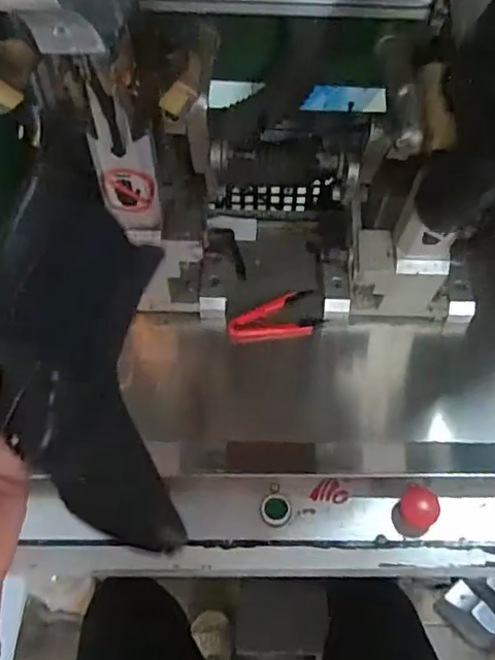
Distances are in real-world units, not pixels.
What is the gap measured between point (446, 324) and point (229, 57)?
24.97 inches

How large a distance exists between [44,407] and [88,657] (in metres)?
0.563

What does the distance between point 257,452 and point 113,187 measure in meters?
0.393

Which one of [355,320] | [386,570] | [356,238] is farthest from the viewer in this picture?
[355,320]

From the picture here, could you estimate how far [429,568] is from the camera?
0.569 m

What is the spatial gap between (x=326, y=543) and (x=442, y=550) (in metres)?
0.113

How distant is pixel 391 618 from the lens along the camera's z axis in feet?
2.569

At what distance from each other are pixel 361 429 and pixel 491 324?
0.236 m

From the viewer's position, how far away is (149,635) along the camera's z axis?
31.38 inches

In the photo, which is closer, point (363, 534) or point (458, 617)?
point (363, 534)

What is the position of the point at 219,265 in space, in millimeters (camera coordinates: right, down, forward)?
(-32, -78, 731)

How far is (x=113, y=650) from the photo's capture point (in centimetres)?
77.1

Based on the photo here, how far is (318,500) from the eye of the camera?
2.027ft

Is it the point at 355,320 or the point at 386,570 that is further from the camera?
the point at 355,320

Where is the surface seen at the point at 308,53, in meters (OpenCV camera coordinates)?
(0.090, -0.394, 0.846)

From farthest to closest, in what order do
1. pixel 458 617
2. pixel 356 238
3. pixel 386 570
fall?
pixel 458 617 → pixel 356 238 → pixel 386 570

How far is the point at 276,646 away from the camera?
1139 mm

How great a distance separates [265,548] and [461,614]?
829mm

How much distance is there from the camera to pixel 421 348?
2.488ft

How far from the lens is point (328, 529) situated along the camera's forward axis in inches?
23.75

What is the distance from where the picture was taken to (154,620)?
80.6 centimetres

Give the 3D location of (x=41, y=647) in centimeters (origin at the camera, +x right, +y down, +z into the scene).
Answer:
(-42.1, 65.6, 128.2)

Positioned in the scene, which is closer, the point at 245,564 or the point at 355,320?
the point at 245,564
